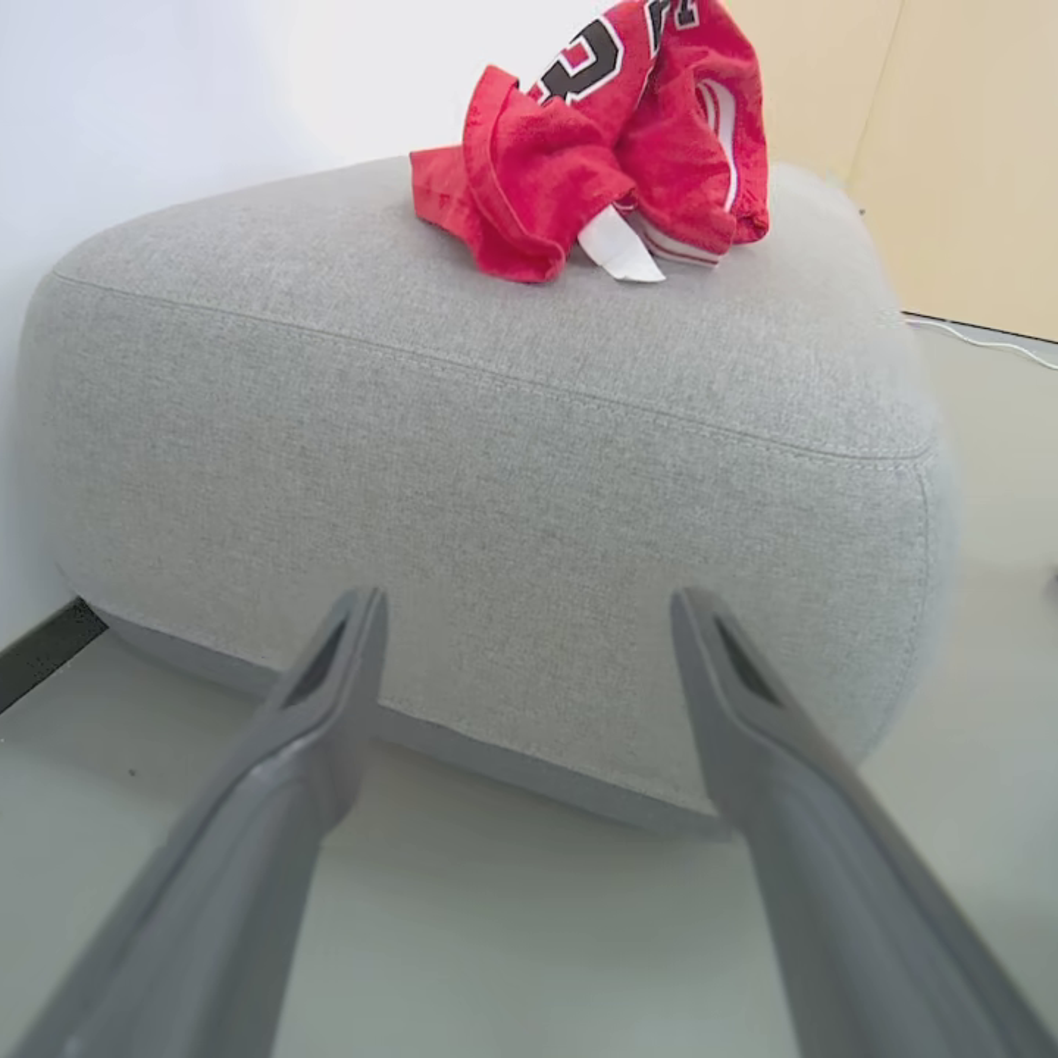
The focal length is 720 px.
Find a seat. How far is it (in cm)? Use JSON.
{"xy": [485, 443], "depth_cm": 33.3}
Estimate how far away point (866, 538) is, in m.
0.312
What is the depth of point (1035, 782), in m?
0.584
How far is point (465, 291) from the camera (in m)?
0.358
